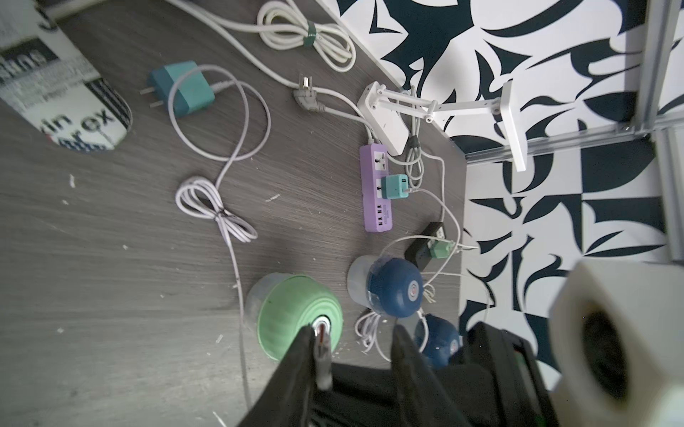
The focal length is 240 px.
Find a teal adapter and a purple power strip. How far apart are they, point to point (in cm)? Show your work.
Teal adapter: at (395, 183), depth ≈ 43.1 cm
Purple power strip: at (374, 152), depth ≈ 45.0 cm
Gap in the image plane ≈ 6.7 cm
Depth gap = 45.0 - 43.1 = 1.9 cm
Straight-line distance = √(gap in the image plane² + depth gap²) = √(6.7² + 1.9²) = 7.0 cm
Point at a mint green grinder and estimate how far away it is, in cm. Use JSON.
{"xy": [288, 301], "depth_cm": 24.1}
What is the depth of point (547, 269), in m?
0.682
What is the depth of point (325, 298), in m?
0.255
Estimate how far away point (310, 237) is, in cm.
38.0
